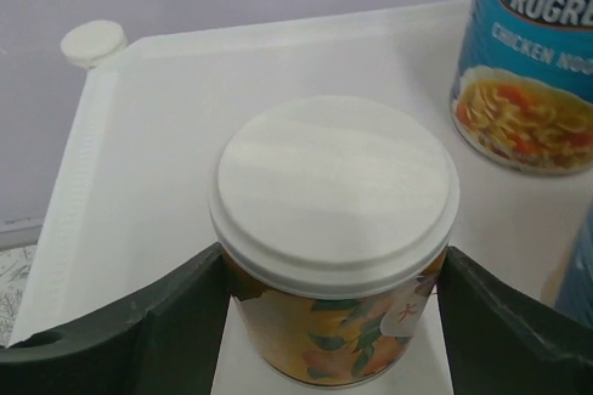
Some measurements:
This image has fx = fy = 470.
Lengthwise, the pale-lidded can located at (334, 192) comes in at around 9 centimeters.
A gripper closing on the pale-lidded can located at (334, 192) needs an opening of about 6 centimeters.
